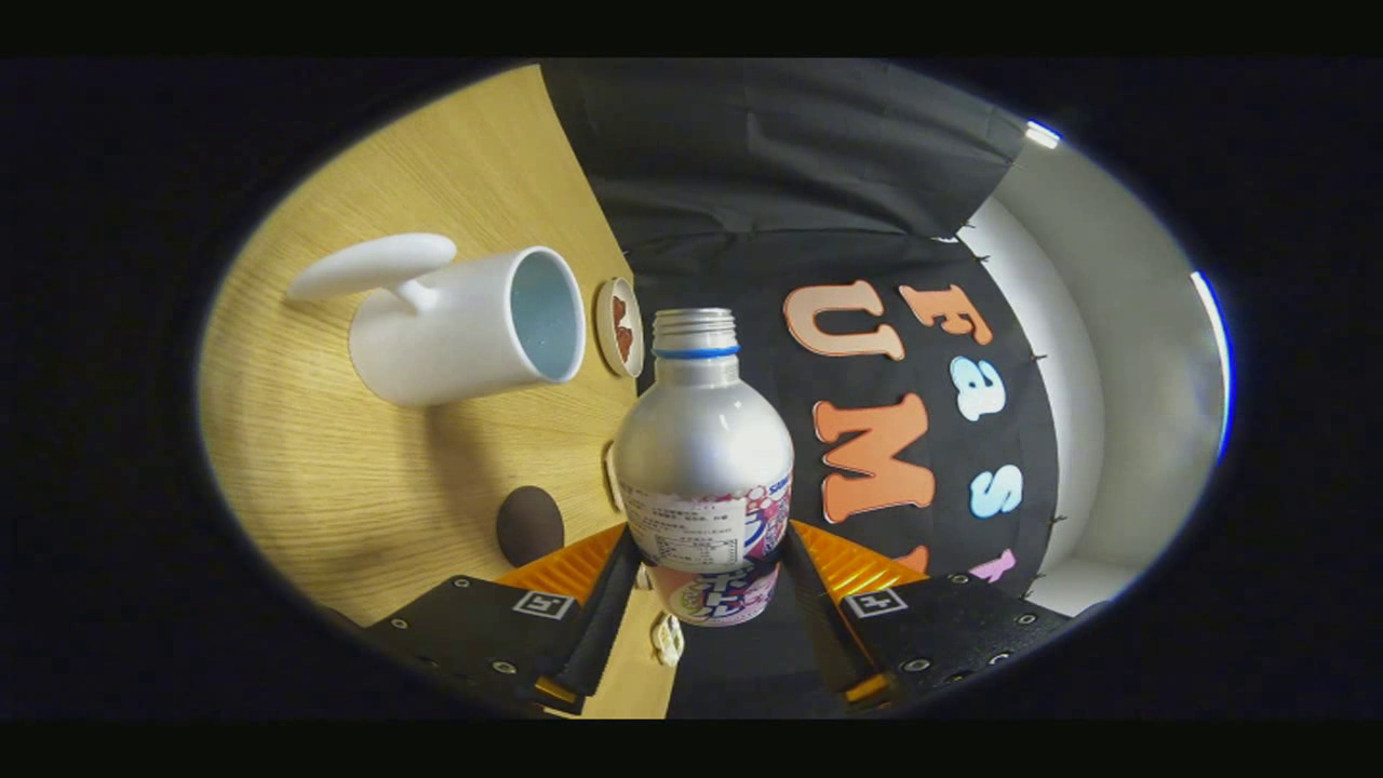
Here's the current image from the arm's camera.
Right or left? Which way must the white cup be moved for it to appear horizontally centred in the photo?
right
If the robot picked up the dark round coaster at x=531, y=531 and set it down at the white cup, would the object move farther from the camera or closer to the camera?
closer
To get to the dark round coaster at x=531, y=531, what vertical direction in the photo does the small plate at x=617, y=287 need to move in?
down
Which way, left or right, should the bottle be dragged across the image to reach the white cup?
left
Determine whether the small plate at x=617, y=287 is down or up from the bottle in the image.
up
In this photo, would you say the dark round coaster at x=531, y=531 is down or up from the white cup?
down
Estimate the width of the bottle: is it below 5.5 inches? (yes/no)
yes
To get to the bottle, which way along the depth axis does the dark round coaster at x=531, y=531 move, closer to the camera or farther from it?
closer
